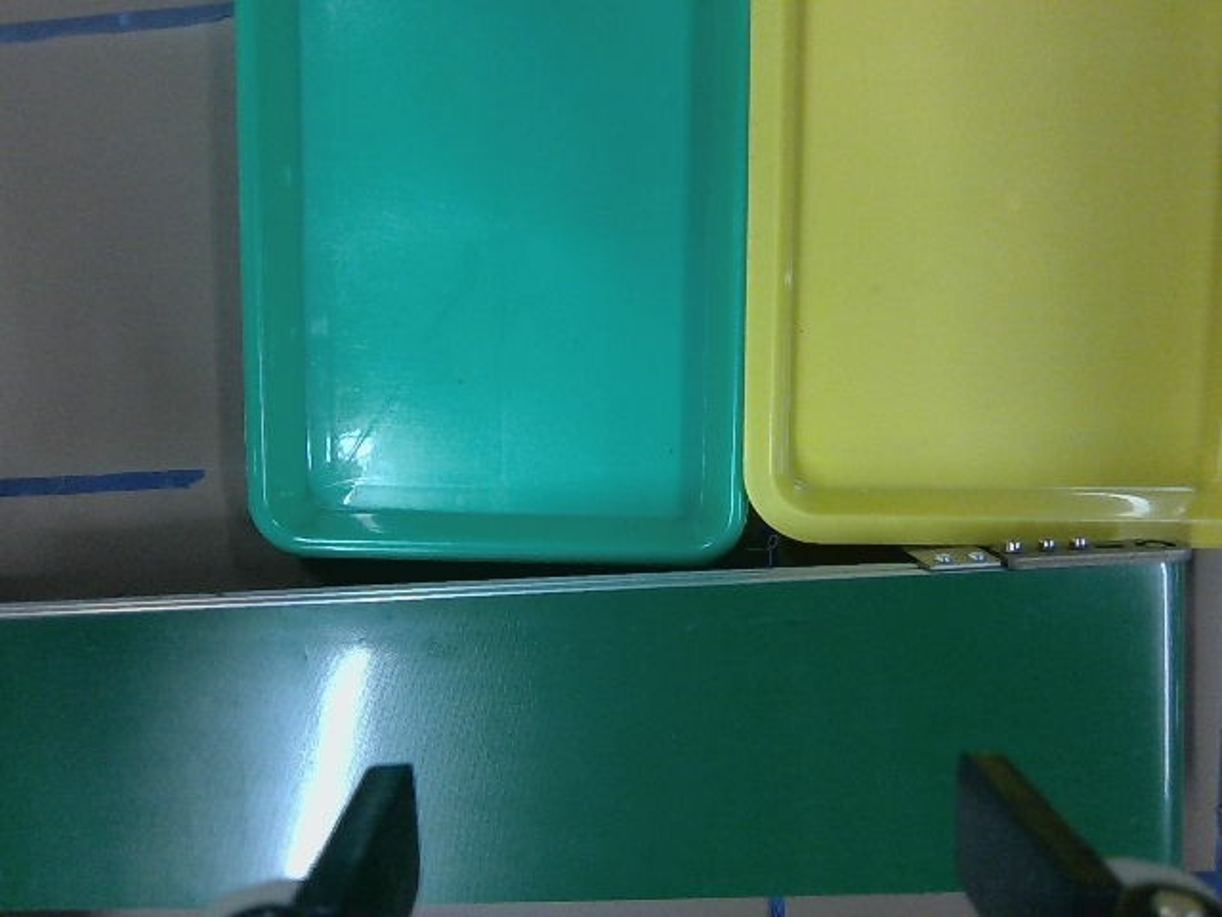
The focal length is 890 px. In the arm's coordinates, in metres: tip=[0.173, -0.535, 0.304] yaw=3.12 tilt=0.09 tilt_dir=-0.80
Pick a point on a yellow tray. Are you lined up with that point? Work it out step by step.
Yellow tray: at (986, 335)
Spot straight below the gripper: (678, 547)
Gap right in the picture ≈ 0.156 m
Gap up in the picture ≈ 0.102 m
Picture right, in the arm's axes = (cos(yaw), sin(yaw)) = (cos(3.12), sin(3.12)) = (-1.000, 0.022)
Picture up, in the arm's axes = (-sin(yaw), cos(yaw)) = (-0.022, -1.000)
Move = gap right * picture right + gap up * picture up = 0.156 * (-1.000, 0.022) + 0.102 * (-0.022, -1.000) = (-0.158, -0.099) m
Goal = tip + move = (0.173, -0.535) + (-0.158, -0.099) = (0.015, -0.634) m
Length of the move = sqrt((-0.158)^2 + (-0.099)^2) = 0.186 m
Lined up (within 0.02 m)? 0.186 >= 0.02, so no
